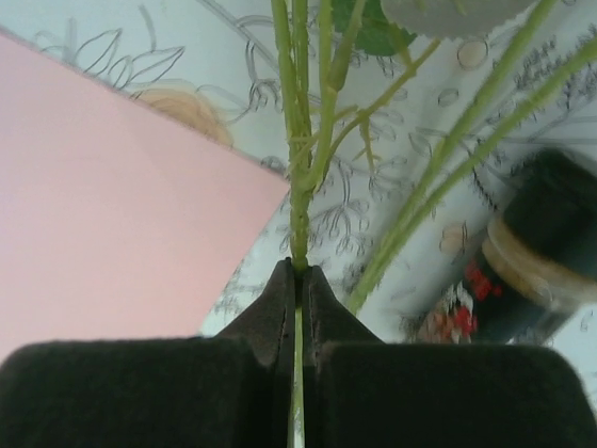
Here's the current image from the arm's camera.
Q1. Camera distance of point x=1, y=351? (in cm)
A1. Point x=1, y=351 sits about 18.4 centimetres away.

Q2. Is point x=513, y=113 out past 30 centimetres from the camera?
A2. No

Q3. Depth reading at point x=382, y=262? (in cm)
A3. Around 16.1 centimetres.

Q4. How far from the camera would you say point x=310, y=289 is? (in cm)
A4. 11.3 centimetres, roughly.

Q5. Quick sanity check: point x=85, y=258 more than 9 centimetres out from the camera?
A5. Yes

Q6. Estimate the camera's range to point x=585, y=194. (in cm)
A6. Roughly 11.2 centimetres from the viewpoint.

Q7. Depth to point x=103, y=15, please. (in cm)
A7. Looks like 11.4 centimetres.

